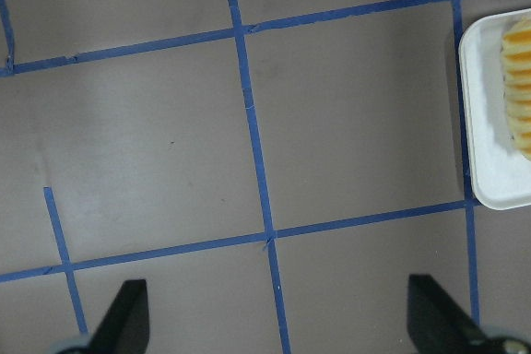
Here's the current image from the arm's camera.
<question>Say someone nudges the bread at (519, 41) straight away from the middle of the picture. Would it slide left or right?
1: right 2: left</question>
<answer>1</answer>
<question>If the camera were level and pointing due south, would the bread at (519, 41) be toward the west or east?
1: west 2: east</question>
<answer>1</answer>
